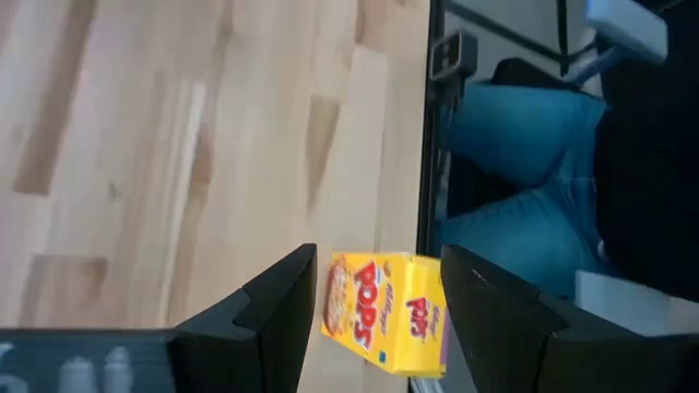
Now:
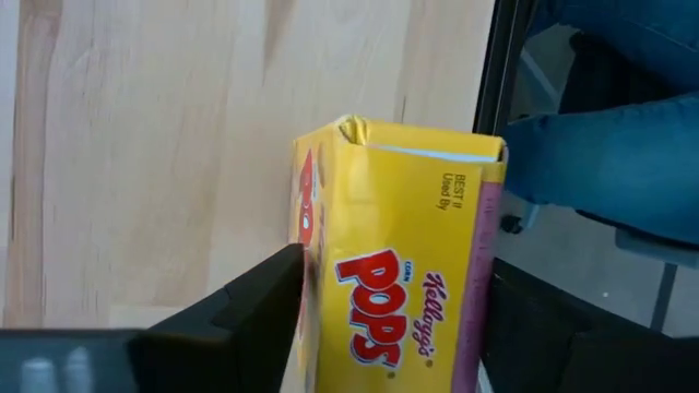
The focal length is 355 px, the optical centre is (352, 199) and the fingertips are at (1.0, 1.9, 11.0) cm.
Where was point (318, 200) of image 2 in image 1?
[383, 283]
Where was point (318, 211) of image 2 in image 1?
[383, 288]
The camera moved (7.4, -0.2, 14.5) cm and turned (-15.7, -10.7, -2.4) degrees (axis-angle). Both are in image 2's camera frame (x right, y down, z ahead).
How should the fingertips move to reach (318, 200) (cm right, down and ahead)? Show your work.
Match in image 1: (383, 283)
Lens distortion: small
Corrected for the turn = (383, 283) rotated by (15.7, 10.7, 2.4) degrees = (449, 188)
Parallax in x = 449 - 318 = 131 px
Pixels from centre = 449 - 352 = 97 px
Depth = (focal length * move right - pixels from centre * move ahead) / parallax = (355 * 7.4 - 97 * 14.5) / 131 = (2627 - 1406.5) / 131 = 1220.5 / 131 = 9.3 cm
Right of the camera = (x - centre x) * depth / focal length = (318 - 352) * 9.3 / 355 = -0.9 cm
Down from the camera = (y - centre y) * depth / focal length = (200 - 199) * 9.3 / 355 = 0.0 cm
From the fingertips = (right, down, depth) - fingertips = (-0.9, 0.0, 9.3) - (1.0, 1.9, 11.0) = (-1.9, -1.9, -1.7) cm
Between the fingers? no
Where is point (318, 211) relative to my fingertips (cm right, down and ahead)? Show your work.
Match in image 1: (383, 288)
Lens distortion: small
Corrected for the turn = (383, 288) rotated by (15.7, 10.7, 2.4) degrees = (448, 193)
Parallax in x = 448 - 318 = 130 px
Pixels from centre = 448 - 352 = 96 px
Depth = (focal length * move right - pixels from centre * move ahead) / parallax = (355 * 7.4 - 96 * 14.5) / 130 = (2627 - 1392) / 130 = 1235 / 130 = 9.5 cm
Right of the camera = (x - centre x) * depth / focal length = (318 - 352) * 9.5 / 355 = -0.9 cm
Down from the camera = (y - centre y) * depth / focal length = (211 - 199) * 9.5 / 355 = 0.3 cm
From the fingertips = (right, down, depth) - fingertips = (-0.9, 0.3, 9.5) - (1.0, 1.9, 11.0) = (-1.9, -1.6, -1.5) cm
Between the fingers? no
